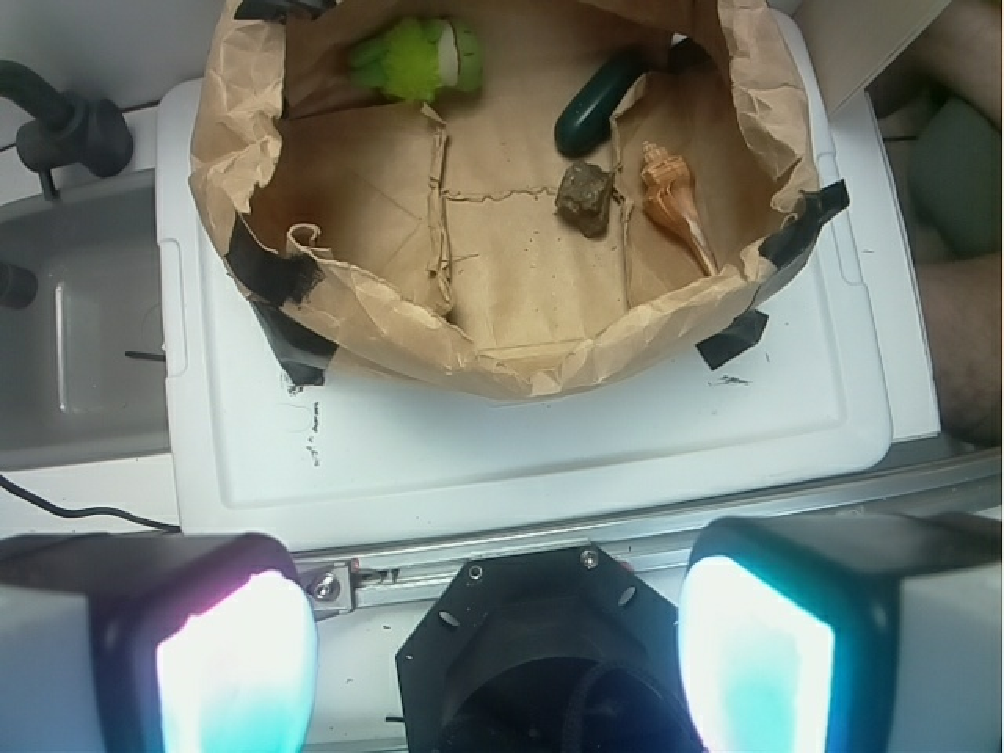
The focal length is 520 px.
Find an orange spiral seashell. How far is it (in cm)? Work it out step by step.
Position in the image: (675, 203)
Endpoints: (648, 217), (695, 204)
Apparent span = sqrt((695 - 648)^2 + (217 - 204)^2) = 49 px
True span ≈ 2.6 cm
Depth = focal length * true span / apparent span = 520 * 2.6 / 49 = 27.6 cm
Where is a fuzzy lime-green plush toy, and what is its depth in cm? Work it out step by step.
Position in the image: (416, 57)
Endpoints: (349, 60), (482, 60)
Apparent span = 482 - 349 = 133 px
True span ≈ 7.2 cm
Depth = focal length * true span / apparent span = 520 * 7.2 / 133 = 28.2 cm
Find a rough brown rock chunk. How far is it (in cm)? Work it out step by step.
Position in the image: (585, 196)
Endpoints: (578, 229), (590, 163)
Apparent span = sqrt((590 - 578)^2 + (229 - 163)^2) = 67 px
True span ≈ 3.6 cm
Depth = focal length * true span / apparent span = 520 * 3.6 / 67 = 27.9 cm
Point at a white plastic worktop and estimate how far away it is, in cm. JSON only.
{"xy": [518, 432], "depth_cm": 29.0}
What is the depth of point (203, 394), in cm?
30.0
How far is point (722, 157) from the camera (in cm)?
28.9
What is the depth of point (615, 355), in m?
0.169
